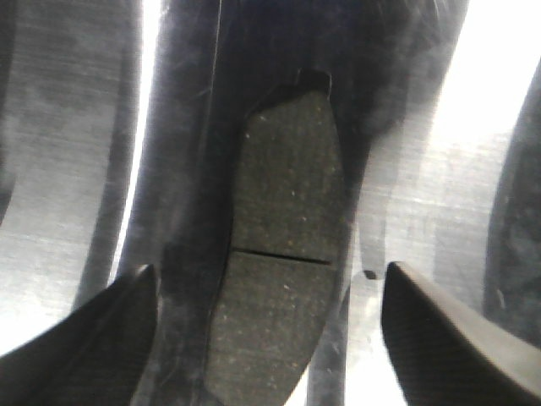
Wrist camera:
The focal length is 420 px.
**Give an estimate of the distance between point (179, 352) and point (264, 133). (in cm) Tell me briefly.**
Around 8.1 centimetres, point to point.

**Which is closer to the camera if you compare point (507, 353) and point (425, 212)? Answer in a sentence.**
Point (507, 353) is in front.

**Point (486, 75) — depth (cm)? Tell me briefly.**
Maybe 13.8 centimetres.

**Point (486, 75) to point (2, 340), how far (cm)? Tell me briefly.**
Roughly 18.4 centimetres.

